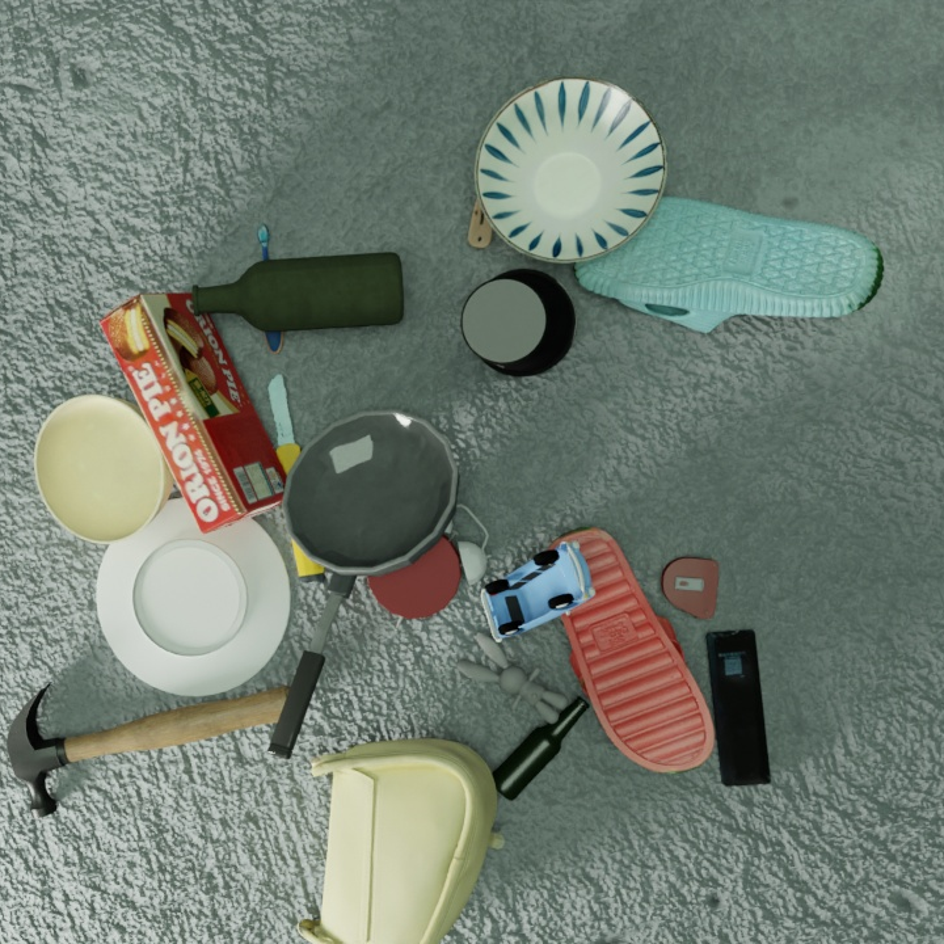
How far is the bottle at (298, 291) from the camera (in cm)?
119.2
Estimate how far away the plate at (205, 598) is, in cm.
125.3
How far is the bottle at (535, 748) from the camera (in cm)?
118.9
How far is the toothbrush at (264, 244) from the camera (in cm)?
123.5
